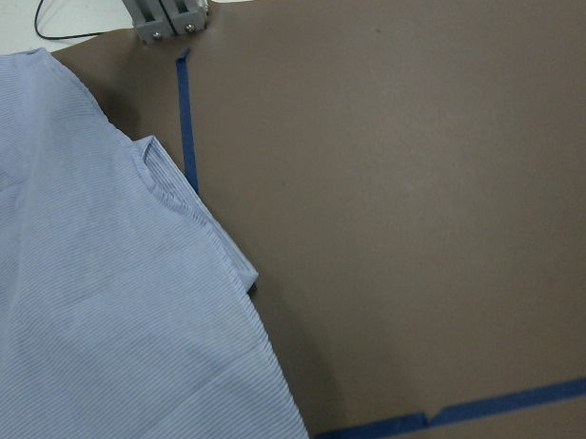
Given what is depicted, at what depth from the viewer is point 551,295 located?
28.1 centimetres

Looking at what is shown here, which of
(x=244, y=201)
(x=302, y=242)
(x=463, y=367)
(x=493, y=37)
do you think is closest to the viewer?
(x=463, y=367)

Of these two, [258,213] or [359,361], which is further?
[258,213]

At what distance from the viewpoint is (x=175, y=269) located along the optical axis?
329mm

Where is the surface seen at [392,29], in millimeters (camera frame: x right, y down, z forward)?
(90, -172, 397)

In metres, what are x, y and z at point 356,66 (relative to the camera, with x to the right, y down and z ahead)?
(0.055, -0.135, 0.386)

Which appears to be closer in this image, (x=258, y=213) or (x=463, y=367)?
(x=463, y=367)

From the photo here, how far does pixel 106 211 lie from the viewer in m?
0.361

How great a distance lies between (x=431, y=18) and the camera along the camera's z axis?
1.296 feet

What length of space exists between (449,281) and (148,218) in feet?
0.760

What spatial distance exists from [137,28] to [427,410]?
399 millimetres

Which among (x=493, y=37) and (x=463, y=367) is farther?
(x=493, y=37)

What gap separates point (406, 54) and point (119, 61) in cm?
27.3

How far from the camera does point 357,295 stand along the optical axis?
301mm

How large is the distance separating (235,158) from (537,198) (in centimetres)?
23.1

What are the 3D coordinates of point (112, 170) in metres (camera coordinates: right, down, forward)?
(-0.153, -0.042, 0.376)

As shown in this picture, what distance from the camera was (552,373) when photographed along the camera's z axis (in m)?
0.262

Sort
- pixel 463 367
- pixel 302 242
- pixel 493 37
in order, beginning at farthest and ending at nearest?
pixel 493 37 → pixel 302 242 → pixel 463 367

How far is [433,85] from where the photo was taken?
1.198 ft

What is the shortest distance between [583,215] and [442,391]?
0.157 metres

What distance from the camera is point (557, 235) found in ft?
0.974

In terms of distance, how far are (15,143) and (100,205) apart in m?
0.124

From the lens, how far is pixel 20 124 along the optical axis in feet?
1.374
